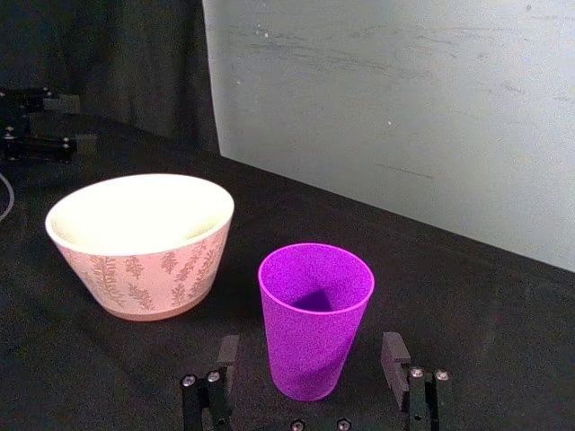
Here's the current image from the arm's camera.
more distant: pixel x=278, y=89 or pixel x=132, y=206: pixel x=278, y=89
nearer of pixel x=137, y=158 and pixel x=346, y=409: pixel x=346, y=409
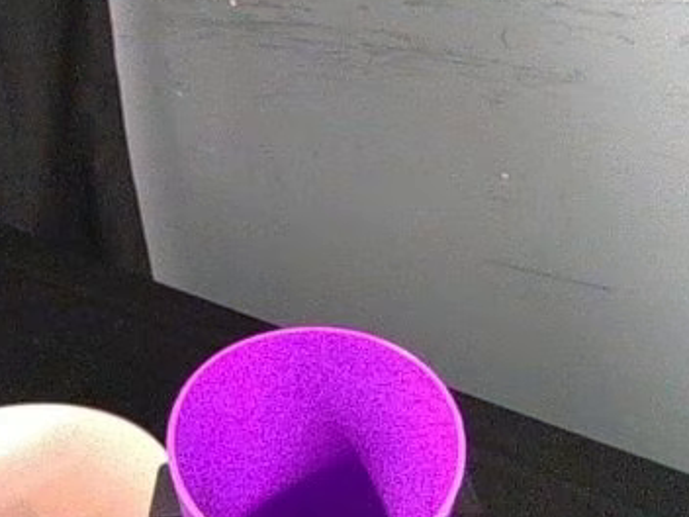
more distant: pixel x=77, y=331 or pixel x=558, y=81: pixel x=558, y=81
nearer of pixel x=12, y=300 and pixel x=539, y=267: pixel x=12, y=300
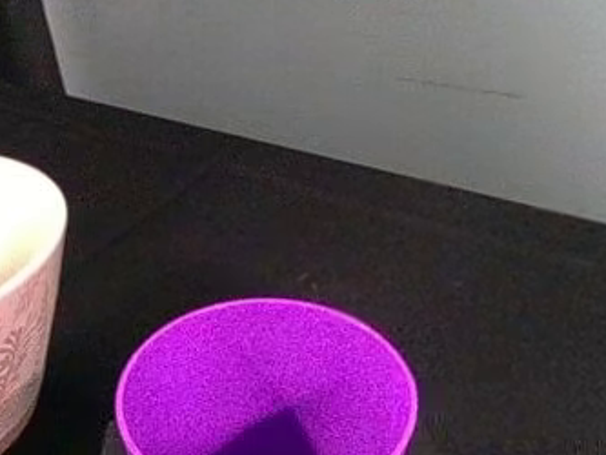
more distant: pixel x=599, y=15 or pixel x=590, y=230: pixel x=599, y=15
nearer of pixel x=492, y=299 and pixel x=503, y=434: pixel x=503, y=434
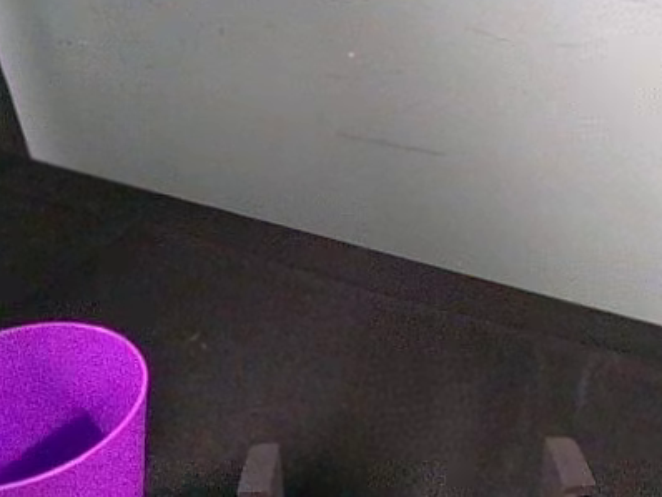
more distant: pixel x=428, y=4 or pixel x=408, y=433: pixel x=428, y=4
